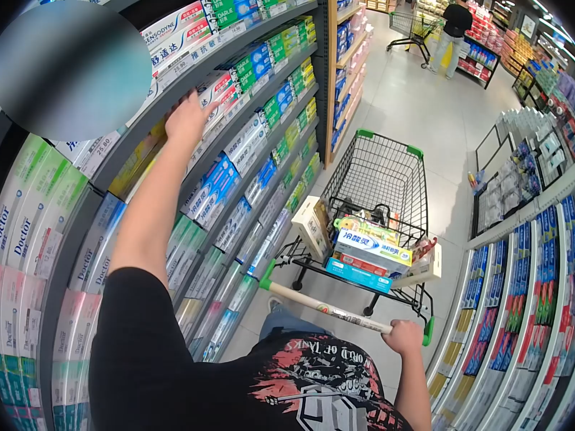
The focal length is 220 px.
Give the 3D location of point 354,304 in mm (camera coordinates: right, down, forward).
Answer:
(426, 559, 1280)

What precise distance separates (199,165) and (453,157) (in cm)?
227.1

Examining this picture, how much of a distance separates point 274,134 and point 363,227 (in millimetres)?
513

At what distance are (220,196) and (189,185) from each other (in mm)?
185

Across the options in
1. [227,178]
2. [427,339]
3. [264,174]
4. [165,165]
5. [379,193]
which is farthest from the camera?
[379,193]

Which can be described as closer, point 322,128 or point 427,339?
point 427,339

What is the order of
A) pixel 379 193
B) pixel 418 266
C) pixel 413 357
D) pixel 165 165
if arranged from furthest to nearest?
1. pixel 379 193
2. pixel 418 266
3. pixel 413 357
4. pixel 165 165

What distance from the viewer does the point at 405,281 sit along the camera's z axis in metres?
0.660

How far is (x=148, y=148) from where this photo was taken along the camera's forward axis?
0.434 metres

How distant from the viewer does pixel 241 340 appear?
4.246 ft

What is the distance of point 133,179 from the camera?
0.415 metres

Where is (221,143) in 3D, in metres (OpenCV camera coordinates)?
(-0.193, -0.212, 0.608)

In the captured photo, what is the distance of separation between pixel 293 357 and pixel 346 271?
351mm

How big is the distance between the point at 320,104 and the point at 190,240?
1.019 metres

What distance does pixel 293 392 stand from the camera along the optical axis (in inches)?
8.22

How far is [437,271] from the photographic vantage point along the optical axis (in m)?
0.539

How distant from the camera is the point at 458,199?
4.768ft

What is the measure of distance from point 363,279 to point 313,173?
1016 mm

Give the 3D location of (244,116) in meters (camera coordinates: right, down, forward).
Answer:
(-0.136, -0.317, 0.650)

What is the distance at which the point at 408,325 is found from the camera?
45.6cm

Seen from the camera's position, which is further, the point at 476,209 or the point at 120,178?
the point at 476,209

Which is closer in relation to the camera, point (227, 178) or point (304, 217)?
point (304, 217)

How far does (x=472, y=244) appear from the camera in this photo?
1212 millimetres
